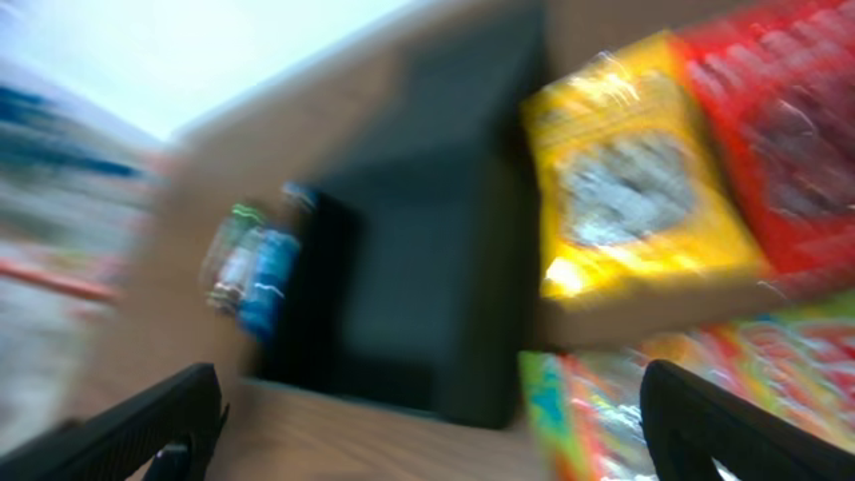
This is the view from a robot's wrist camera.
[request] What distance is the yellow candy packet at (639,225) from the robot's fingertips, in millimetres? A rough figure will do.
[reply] 204
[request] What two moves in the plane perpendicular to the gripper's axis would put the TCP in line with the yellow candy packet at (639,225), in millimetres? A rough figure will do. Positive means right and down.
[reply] [124, 26]
